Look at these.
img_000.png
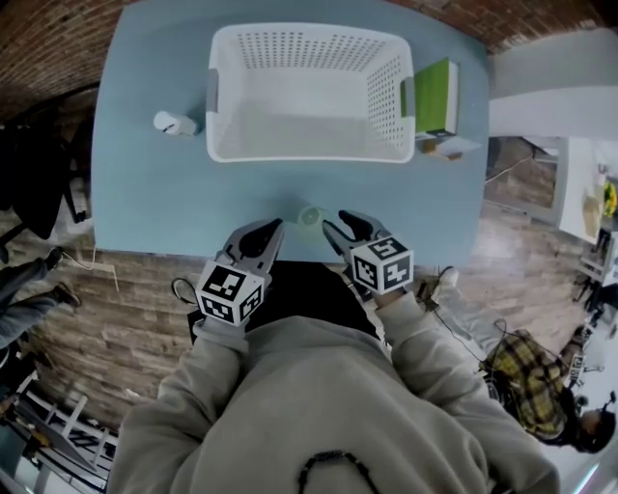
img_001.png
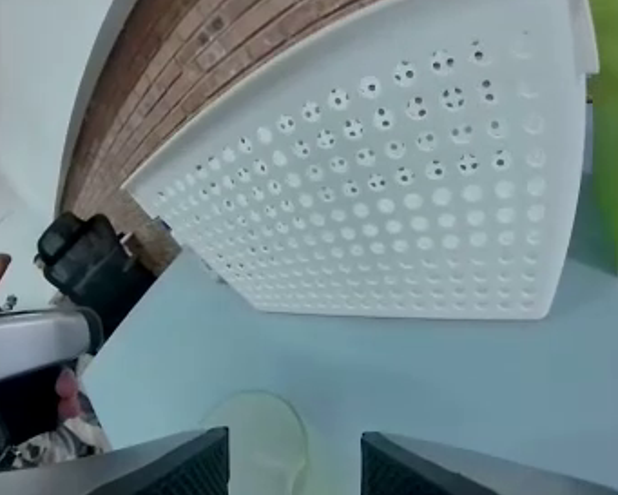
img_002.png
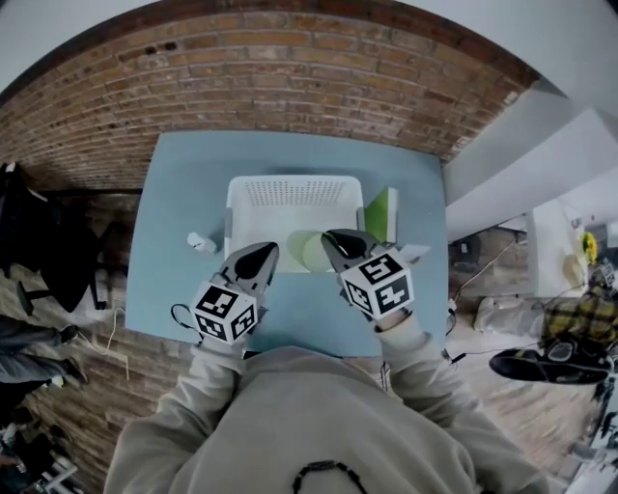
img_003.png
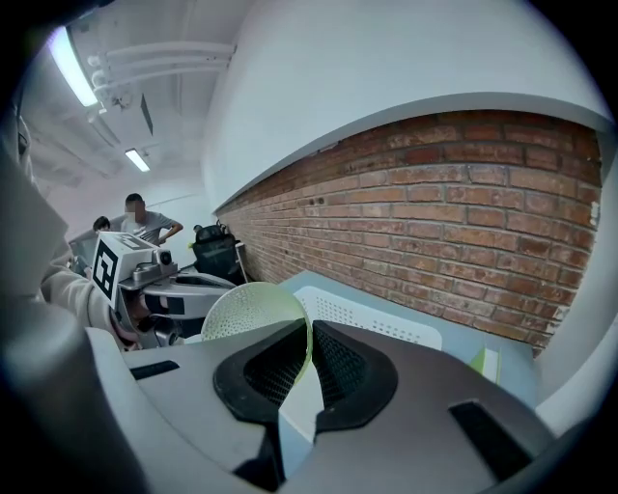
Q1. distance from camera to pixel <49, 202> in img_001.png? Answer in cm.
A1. around 210 cm

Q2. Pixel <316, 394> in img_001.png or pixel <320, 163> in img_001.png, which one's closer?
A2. pixel <320, 163> in img_001.png

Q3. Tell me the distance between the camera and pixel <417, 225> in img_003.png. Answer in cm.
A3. around 42 cm

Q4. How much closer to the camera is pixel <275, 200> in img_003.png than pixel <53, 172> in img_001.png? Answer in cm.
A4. 46 cm

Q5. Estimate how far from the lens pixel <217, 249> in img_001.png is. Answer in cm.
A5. around 26 cm

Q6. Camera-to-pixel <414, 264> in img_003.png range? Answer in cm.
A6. around 46 cm

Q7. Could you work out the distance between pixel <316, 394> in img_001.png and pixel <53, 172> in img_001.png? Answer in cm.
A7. around 233 cm

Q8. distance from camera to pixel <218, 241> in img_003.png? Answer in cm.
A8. around 146 cm

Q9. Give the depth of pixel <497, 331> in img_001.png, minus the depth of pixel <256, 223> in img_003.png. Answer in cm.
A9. -130 cm

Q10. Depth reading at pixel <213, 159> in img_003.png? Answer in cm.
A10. around 174 cm

